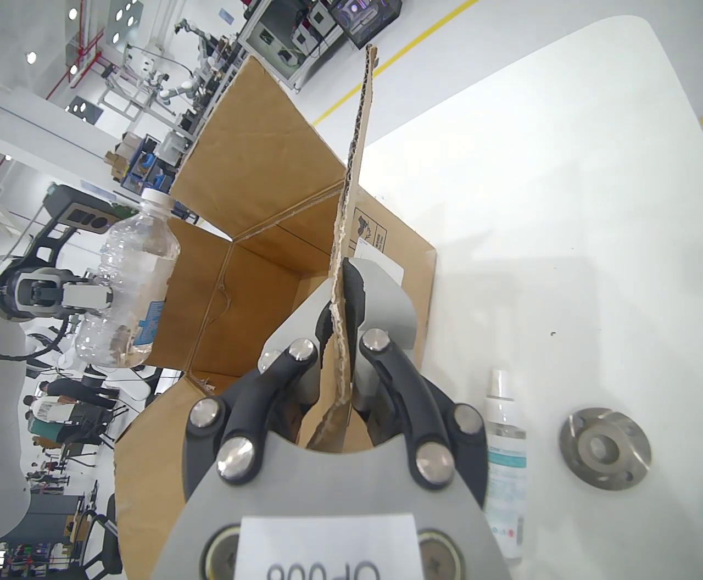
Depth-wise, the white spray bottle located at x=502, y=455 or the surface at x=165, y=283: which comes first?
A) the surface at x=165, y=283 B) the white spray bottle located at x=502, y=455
B)

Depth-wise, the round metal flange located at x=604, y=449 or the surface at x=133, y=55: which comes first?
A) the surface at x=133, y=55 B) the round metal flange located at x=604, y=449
B)

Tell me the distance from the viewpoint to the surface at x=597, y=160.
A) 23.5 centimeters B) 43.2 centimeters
A)

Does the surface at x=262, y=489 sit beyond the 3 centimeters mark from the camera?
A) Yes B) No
A)

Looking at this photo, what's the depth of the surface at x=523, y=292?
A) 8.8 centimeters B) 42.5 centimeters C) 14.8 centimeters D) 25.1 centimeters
D)

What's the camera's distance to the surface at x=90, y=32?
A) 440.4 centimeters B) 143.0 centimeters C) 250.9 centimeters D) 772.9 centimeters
A)

